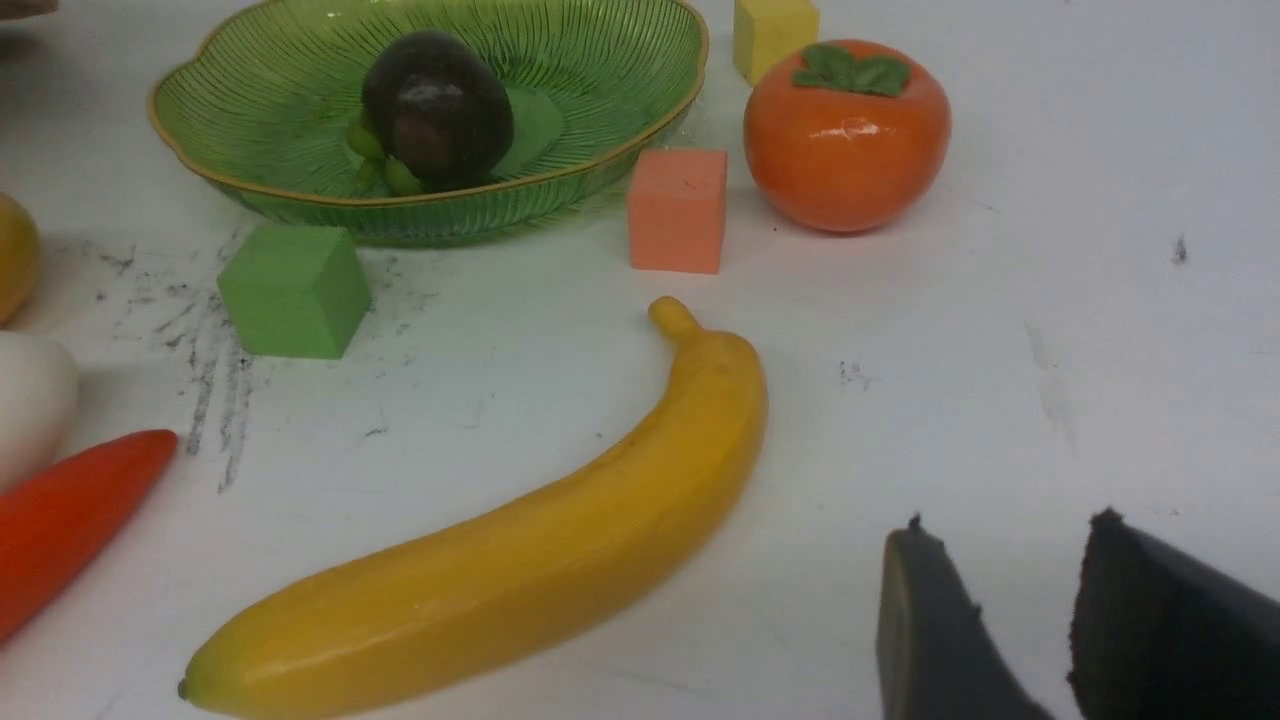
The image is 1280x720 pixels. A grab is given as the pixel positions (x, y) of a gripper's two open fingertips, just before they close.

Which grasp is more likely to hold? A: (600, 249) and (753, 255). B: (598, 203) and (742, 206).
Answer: A

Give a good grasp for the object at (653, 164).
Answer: [[610, 241], [745, 258]]

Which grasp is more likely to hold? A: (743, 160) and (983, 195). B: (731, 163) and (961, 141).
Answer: B

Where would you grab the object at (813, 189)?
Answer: [[731, 157], [957, 139]]

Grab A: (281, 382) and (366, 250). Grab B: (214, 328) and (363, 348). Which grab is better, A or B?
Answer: B

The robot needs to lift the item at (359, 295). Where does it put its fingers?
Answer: [[223, 320], [376, 320]]

